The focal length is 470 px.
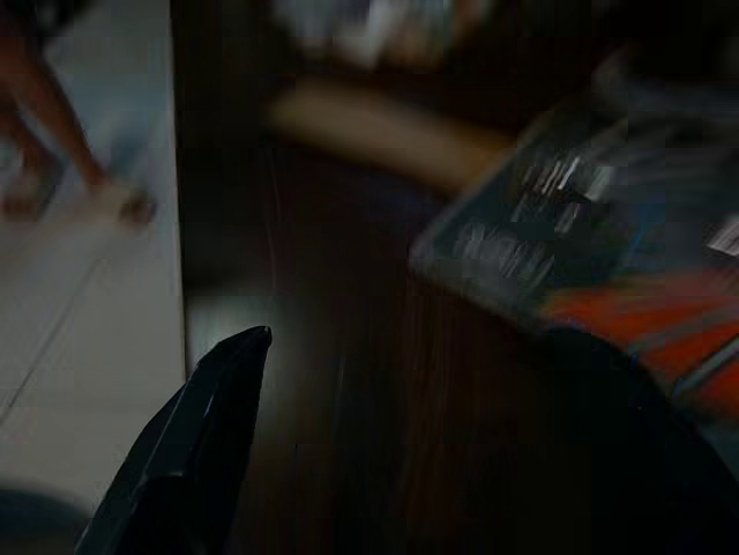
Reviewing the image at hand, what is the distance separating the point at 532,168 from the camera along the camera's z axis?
0.203 meters

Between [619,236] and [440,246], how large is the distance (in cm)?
6.4

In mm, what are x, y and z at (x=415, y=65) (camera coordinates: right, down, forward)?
(29, -128, 294)

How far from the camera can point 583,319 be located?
14.6cm

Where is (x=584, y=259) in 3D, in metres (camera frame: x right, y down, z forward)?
(0.075, -0.003, 0.162)

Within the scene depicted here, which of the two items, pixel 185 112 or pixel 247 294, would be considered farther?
pixel 185 112

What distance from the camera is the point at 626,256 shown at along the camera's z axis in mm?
158

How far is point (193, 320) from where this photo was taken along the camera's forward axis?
0.569 ft

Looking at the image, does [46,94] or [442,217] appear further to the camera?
[46,94]

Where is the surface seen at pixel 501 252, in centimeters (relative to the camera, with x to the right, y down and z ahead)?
(5.0, -0.6, 17.5)

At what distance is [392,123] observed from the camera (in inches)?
9.88

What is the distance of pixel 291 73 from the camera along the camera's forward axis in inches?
11.62

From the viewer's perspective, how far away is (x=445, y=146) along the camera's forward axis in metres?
0.234

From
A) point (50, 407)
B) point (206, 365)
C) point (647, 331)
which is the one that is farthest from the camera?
point (50, 407)

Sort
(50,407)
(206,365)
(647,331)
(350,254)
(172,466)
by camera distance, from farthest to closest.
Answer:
(50,407) > (350,254) > (647,331) > (206,365) > (172,466)

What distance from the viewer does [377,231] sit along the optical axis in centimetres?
19.8

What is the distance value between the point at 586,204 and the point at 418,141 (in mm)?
92

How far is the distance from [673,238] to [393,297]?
9.8 cm

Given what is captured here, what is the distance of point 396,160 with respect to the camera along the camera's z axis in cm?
22.9

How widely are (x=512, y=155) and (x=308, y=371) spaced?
0.135 m

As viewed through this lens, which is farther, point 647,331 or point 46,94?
point 46,94

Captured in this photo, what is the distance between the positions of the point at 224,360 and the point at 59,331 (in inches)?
37.81

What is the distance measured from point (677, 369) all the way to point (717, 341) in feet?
0.048
